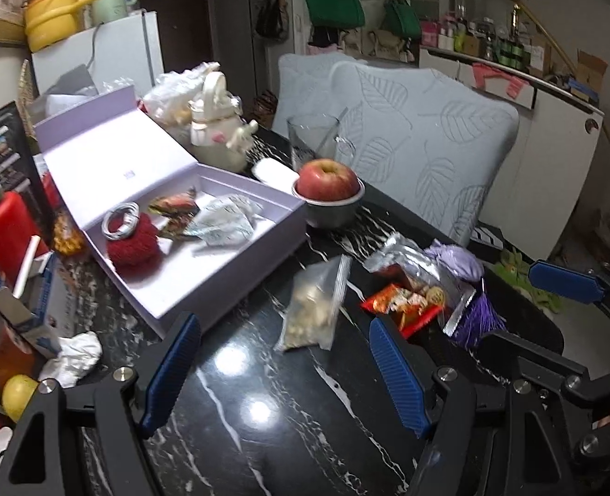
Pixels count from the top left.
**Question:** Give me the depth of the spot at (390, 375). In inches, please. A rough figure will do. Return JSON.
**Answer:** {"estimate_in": 4}

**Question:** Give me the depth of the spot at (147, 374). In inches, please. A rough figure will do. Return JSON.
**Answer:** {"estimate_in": 3}

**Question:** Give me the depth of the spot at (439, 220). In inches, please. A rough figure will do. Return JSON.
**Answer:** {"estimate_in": 19}

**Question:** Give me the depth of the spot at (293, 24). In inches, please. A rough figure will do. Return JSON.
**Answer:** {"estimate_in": 61}

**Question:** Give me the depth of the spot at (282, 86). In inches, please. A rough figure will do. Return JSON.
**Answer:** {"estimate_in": 38}

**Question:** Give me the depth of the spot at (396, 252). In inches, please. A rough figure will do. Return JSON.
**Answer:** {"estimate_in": 12}

